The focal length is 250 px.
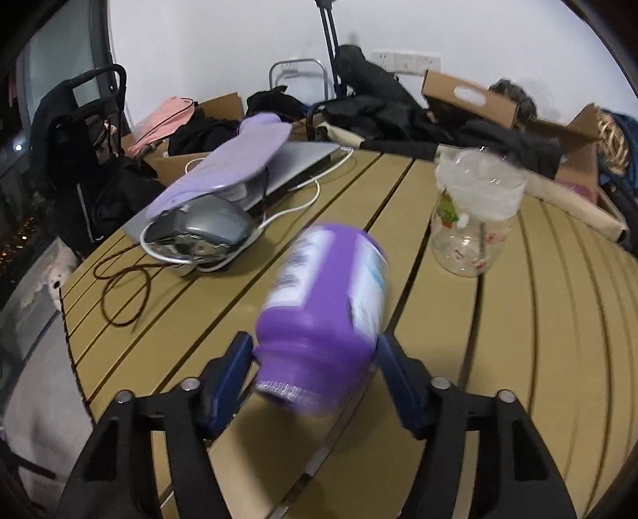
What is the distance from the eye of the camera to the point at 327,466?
0.10 m

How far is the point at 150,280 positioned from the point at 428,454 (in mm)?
279

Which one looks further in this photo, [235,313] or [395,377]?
[235,313]

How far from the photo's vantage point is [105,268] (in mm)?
263

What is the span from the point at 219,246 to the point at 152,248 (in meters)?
0.08

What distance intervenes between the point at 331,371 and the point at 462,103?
0.56m

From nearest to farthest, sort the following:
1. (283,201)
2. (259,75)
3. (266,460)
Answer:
(266,460) → (283,201) → (259,75)

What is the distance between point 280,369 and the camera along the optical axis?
0.09 meters

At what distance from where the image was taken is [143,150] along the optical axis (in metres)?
0.87

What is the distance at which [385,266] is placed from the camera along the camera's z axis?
0.505 feet

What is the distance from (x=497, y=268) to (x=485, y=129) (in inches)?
11.72

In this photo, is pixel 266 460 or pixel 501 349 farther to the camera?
pixel 501 349

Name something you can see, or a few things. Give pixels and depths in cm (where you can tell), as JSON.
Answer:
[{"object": "white label", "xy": [368, 296], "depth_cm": 12.2}, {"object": "slatted tan table", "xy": [538, 319]}, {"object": "clear glass jar", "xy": [475, 216]}]

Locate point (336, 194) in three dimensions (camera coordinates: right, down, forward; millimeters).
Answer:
(27, -97, 302)

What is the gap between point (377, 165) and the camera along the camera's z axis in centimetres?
36.2

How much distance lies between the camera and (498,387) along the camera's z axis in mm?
115

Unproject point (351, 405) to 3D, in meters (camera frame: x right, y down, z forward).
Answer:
(0.022, 0.079, 0.129)

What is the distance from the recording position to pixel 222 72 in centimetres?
91.8
